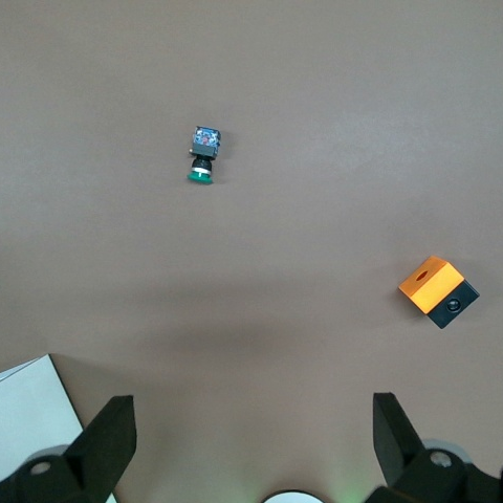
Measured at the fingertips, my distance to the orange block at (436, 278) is 0.448 metres.
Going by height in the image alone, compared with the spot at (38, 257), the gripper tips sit lower.
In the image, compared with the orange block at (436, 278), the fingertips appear lower.
